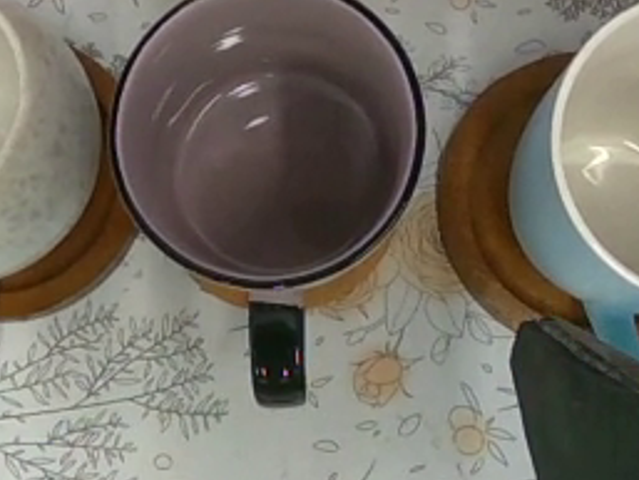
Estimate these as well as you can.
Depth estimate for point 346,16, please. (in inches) 11.0 in
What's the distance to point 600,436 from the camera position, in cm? 11.9 cm
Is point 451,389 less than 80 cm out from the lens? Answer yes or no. yes
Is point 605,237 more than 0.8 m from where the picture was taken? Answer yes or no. no
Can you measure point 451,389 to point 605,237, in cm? 7.7 cm
